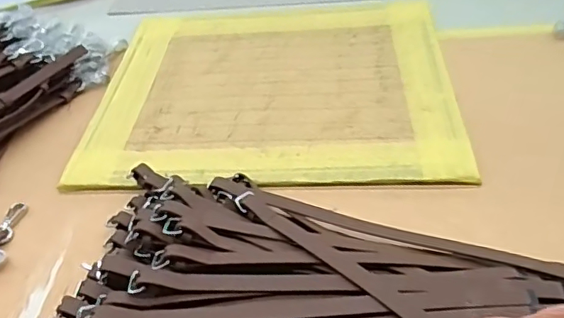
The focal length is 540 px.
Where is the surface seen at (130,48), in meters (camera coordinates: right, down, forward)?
(-0.236, -0.171, 0.825)

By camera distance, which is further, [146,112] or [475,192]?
[146,112]

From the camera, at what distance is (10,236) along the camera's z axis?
0.571 m

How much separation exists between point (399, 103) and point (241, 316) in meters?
0.348

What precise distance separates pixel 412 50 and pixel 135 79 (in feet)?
1.282

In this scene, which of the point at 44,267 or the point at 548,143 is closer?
the point at 44,267

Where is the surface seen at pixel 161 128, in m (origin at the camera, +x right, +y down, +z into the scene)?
(-0.153, -0.038, 0.674)

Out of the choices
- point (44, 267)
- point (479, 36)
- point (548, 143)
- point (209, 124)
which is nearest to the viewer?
point (44, 267)

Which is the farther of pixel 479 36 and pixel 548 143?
pixel 479 36

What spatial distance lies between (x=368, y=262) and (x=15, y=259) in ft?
1.177

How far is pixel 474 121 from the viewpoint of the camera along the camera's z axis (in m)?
0.649

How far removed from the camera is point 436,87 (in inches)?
27.01

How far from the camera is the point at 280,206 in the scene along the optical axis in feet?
1.801

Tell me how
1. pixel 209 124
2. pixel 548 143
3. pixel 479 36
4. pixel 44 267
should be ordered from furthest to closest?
1. pixel 479 36
2. pixel 209 124
3. pixel 548 143
4. pixel 44 267

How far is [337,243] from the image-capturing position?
0.497 m

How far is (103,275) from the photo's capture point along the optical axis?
49.6 cm

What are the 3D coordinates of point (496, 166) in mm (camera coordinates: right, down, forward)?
(235, 8, 597)

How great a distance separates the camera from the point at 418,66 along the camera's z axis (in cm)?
72.3

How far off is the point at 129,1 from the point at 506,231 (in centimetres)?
76.0

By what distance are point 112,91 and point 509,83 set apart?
525 mm

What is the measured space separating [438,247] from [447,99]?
233 millimetres

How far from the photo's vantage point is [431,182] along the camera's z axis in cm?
57.1

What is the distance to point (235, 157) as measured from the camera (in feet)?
2.077
